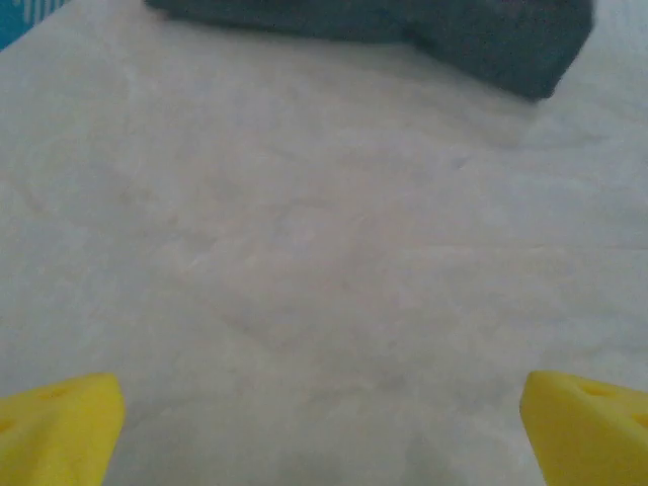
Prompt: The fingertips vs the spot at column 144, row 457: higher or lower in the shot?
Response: higher

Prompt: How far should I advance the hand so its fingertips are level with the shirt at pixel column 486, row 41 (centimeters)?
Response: around 17.3 centimeters

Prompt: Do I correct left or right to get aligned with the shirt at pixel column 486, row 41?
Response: right

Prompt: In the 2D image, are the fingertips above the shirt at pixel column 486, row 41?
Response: no

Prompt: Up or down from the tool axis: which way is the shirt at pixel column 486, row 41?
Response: up

